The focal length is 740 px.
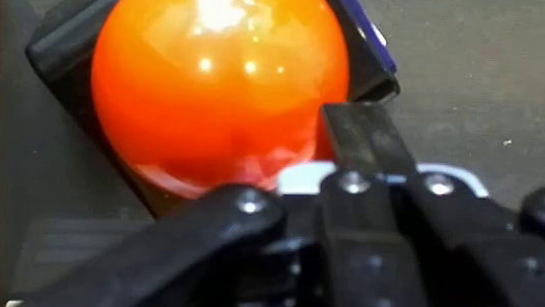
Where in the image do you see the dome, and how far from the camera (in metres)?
[217,63], 0.199 metres

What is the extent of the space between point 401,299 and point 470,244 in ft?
0.060

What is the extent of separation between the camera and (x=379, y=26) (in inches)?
13.83

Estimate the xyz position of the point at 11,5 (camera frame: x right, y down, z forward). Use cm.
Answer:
(-11.6, -6.6, 32.0)

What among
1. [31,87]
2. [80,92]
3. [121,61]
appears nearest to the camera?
[121,61]

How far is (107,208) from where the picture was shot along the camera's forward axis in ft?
1.192

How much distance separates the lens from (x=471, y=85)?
0.370m

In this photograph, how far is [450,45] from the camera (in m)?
0.361

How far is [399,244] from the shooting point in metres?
0.106

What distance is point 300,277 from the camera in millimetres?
127

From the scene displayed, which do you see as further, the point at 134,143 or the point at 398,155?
the point at 134,143

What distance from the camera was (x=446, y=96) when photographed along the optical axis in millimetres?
370

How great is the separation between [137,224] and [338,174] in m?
0.251

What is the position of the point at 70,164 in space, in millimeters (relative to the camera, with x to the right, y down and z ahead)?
(-97, 5, 352)

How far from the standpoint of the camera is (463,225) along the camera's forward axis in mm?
119

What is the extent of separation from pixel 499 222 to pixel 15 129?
270 millimetres

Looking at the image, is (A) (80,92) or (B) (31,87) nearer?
(A) (80,92)

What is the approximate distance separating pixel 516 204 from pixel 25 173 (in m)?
0.249
